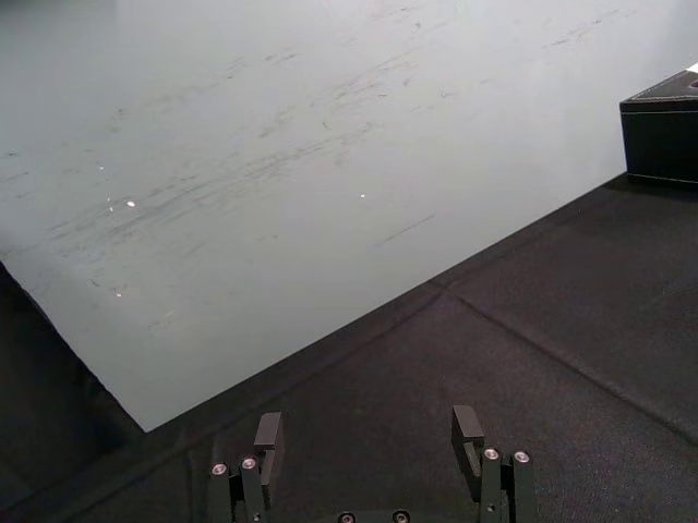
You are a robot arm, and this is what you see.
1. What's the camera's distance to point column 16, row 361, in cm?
It's 57.3 cm away.
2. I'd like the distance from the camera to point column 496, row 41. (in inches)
26.7 in from the camera.
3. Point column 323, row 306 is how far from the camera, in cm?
That's 72.2 cm.
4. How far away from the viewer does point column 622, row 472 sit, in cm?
The depth is 25.0 cm.
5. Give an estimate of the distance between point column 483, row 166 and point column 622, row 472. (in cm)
It's about 57.0 cm.
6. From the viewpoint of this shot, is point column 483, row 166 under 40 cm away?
no
